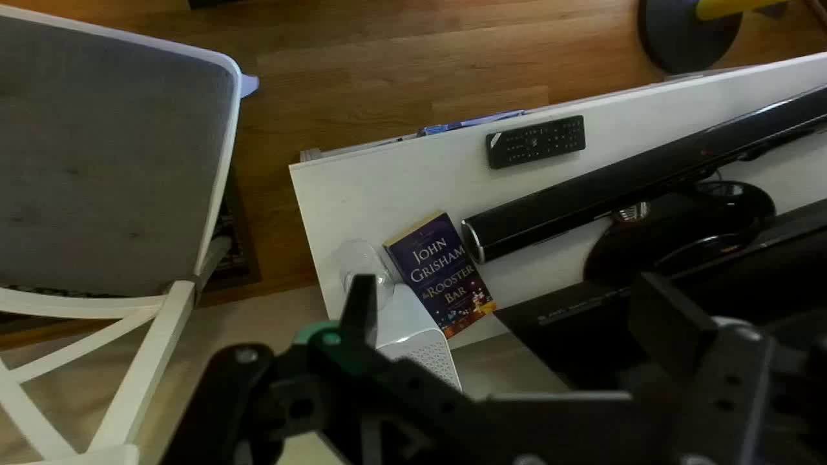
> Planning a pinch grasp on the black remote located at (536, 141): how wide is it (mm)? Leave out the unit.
56
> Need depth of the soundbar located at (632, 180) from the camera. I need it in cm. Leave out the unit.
73.9
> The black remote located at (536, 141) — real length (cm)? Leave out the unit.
16.2
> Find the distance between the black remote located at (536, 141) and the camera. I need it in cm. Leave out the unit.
73.2
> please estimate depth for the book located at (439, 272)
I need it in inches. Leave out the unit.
29.2
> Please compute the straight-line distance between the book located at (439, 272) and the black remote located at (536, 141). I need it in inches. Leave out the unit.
9.9
